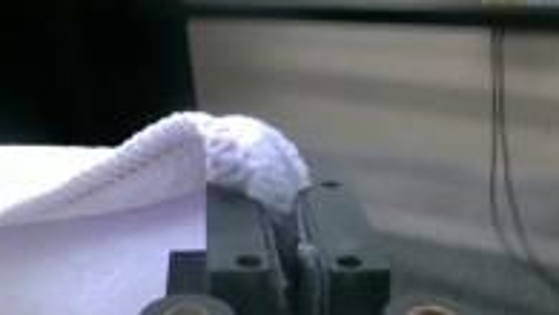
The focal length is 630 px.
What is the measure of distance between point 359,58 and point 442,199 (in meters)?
0.43

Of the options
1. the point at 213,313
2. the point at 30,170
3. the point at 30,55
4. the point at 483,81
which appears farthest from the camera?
the point at 483,81

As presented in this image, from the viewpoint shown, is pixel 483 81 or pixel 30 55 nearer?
pixel 30 55

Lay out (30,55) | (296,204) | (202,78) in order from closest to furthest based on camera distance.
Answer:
(296,204) → (30,55) → (202,78)

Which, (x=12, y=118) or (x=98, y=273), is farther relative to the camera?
(x=12, y=118)

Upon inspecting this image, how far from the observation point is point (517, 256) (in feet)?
5.19

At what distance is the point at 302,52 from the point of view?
1.58 m

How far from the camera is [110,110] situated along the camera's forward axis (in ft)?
4.02

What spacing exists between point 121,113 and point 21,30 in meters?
0.26

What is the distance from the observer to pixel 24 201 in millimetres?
142

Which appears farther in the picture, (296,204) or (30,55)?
(30,55)

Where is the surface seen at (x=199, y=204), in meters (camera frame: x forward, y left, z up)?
(0.140, 0.018, -0.011)

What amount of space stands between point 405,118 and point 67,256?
4.716ft

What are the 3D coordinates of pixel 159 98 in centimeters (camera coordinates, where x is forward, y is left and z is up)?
(128.8, 25.4, 12.2)

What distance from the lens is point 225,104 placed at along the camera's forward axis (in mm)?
1780

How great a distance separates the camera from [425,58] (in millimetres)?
1448

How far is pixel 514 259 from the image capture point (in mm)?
1577

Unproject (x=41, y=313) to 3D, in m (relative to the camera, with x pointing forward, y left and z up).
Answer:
(0.164, 0.066, -0.043)

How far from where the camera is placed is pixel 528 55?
1.35 meters

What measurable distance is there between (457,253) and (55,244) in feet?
5.13

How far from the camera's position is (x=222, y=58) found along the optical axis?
1.71 m

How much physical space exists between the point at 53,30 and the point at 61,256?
3.389 ft

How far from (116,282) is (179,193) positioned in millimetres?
37
